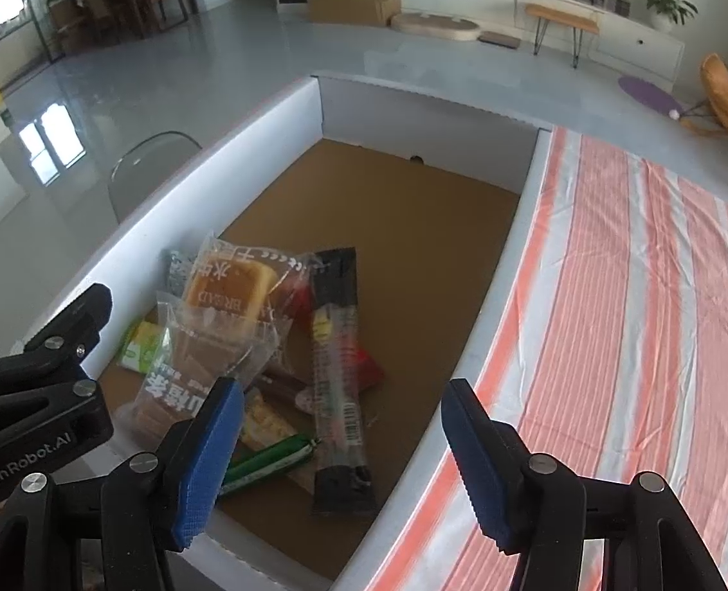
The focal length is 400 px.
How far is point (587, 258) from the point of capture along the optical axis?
391 mm

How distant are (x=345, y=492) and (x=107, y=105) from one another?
2879 mm

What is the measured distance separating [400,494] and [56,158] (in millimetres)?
2563

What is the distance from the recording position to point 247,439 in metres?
0.292

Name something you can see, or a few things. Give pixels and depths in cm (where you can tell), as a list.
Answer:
- table (665, 339): 32.6 cm
- orange-and-white striped cloth (698, 275)

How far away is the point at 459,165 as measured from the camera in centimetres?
46.6

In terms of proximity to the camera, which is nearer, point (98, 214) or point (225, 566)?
point (225, 566)

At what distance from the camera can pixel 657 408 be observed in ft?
0.939

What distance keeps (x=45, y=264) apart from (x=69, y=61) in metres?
3.689

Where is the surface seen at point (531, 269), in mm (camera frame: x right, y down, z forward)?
(173, -26, 384)

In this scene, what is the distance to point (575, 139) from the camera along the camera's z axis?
1.749 ft

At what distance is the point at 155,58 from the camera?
2.481m

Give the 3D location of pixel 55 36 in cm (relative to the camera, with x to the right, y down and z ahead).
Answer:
(-361.4, -307.8, 285.9)

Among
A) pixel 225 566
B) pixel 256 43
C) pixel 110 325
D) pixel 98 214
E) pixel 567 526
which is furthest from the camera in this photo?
pixel 256 43

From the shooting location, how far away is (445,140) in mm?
450

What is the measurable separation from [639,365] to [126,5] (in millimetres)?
4519

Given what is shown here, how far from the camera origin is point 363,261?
0.400m

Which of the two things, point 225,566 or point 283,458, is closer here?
point 225,566
